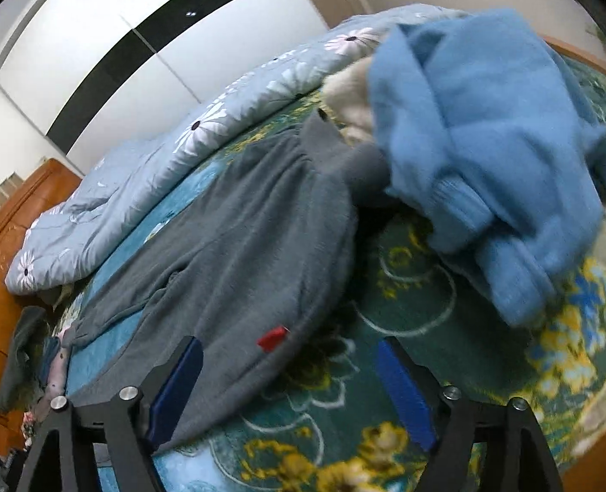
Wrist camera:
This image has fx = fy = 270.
Operator: distance camera point (x=117, y=363)
Answer in inches. Leave out the unit.
Robot: 10.7
Operator: Give the depth of point (x=304, y=134) relative to the camera. Answer in inches. Leave out the unit.
Robot: 12.0
Operator: So how far away from us is point (x=332, y=269) in this picture (inches)? Leave out the unit.
Robot: 6.1
